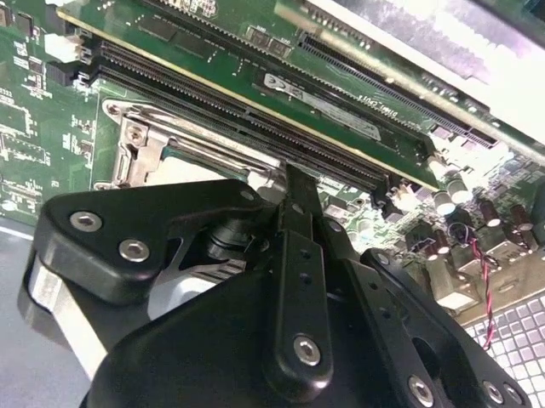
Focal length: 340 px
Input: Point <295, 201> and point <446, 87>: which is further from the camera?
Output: point <295, 201>
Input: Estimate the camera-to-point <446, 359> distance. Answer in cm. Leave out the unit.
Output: 9.0
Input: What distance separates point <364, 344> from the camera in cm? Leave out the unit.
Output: 7.7
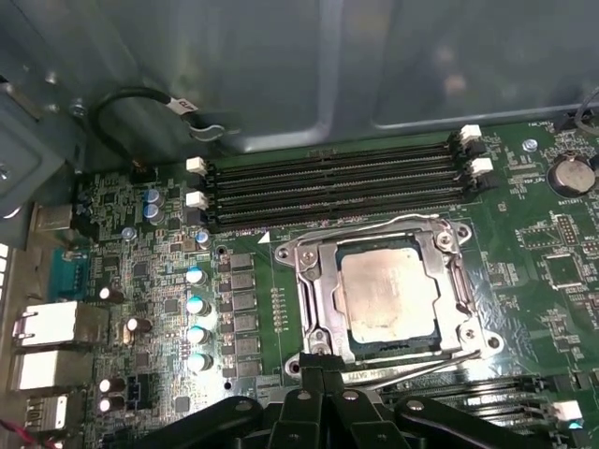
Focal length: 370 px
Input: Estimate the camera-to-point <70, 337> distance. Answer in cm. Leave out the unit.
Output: 15.5
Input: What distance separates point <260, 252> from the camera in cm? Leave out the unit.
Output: 19.6
